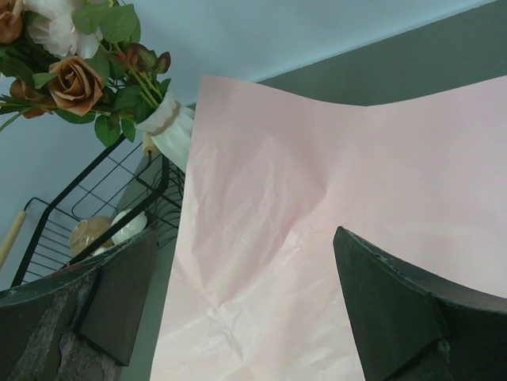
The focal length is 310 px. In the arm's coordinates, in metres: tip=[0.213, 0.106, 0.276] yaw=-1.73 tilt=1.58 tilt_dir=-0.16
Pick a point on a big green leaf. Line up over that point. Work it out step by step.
Big green leaf: pixel (119, 20)
Spot straight below the gripper: (392, 352)
Gap right in the picture ≈ -0.100 m
Gap up in the picture ≈ 0.238 m
Picture right, in the arm's axes = (cos(yaw), sin(yaw)) = (cos(-1.73), sin(-1.73)) = (-0.159, -0.987)
Picture up, in the arm's axes = (-sin(yaw), cos(yaw)) = (0.987, -0.159)
Move = gap right × picture right + gap up × picture up = -0.100 × (-0.159, -0.987) + 0.238 × (0.987, -0.159) = (0.251, 0.061) m
Goal = tip + move = (0.213, 0.106) + (0.251, 0.061) = (0.464, 0.167) m
Distance to move = √(0.251² + 0.061²) = 0.258 m
Lined up to begin with (within 0.02 m)? 0.258 ≥ 0.02, so no
